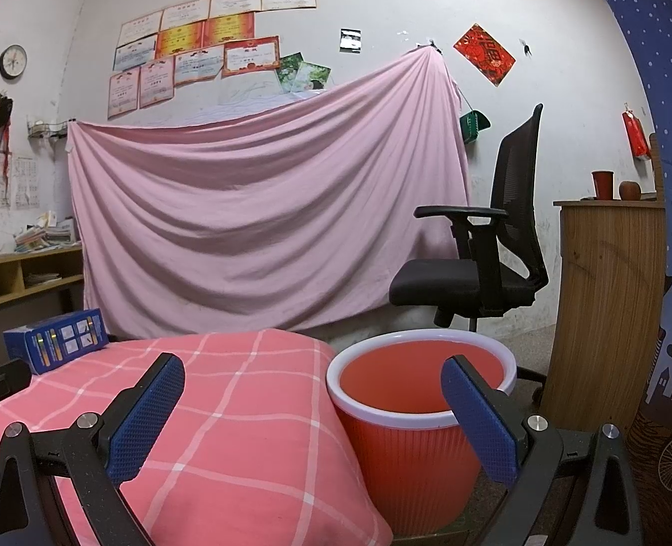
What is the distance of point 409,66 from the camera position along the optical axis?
119.4 cm

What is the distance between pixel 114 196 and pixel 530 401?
192.2 centimetres

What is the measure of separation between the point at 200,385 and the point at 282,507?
223mm

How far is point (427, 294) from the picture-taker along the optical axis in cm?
78.5

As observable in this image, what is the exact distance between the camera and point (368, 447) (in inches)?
12.90

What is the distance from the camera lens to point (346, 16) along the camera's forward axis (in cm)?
115.0

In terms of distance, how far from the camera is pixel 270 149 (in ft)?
3.851

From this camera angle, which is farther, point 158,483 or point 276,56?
point 276,56

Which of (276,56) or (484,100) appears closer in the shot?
(276,56)

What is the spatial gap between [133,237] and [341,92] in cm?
111.4

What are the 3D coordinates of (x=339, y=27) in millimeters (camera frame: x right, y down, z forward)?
(48, -1204, 1159)

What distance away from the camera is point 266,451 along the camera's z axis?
0.745ft

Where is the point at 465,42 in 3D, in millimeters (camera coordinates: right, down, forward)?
(750, -1249, 1221)

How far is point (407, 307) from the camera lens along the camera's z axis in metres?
1.371

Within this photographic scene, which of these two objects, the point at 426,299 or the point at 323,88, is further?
the point at 323,88

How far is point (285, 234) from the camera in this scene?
1231mm

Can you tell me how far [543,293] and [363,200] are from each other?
118.4 centimetres
